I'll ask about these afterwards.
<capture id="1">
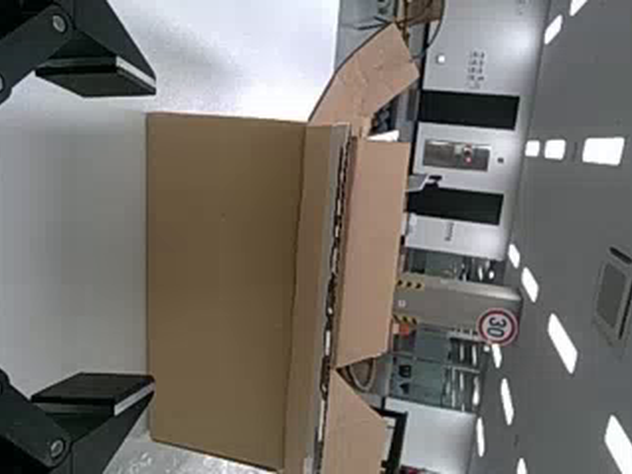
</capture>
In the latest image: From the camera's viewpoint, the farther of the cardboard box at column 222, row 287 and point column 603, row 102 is point column 603, row 102.
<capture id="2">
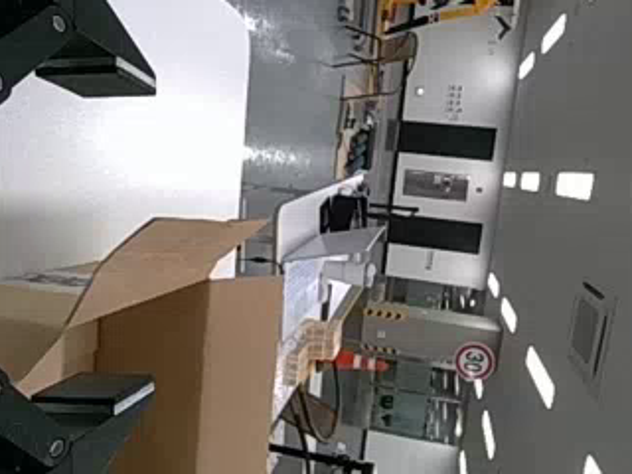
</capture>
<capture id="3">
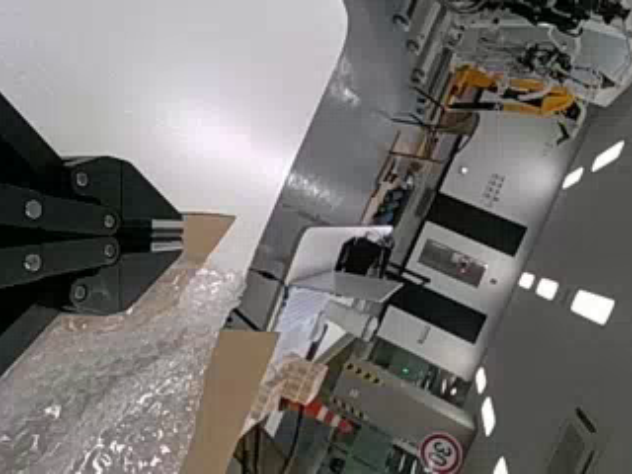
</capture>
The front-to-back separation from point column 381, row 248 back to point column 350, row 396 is 6.16 m.
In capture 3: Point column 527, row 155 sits 8.15 m from the camera.
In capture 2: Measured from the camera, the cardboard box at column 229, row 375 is 0.37 m away.
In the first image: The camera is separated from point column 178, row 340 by 0.30 m.
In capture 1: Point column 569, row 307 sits 4.80 m from the camera.
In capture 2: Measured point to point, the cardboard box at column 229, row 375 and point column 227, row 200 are 0.29 m apart.
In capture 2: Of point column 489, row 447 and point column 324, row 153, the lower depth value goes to point column 324, row 153.
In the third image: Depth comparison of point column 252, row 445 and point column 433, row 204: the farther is point column 433, row 204.
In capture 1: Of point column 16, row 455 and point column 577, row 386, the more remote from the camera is point column 577, row 386.
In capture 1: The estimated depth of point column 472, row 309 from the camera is 6.81 m.
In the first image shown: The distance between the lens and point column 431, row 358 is 7.29 m.
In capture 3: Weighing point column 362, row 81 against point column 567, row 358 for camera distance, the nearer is point column 362, row 81.
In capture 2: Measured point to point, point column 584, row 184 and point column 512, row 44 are 4.94 m apart.
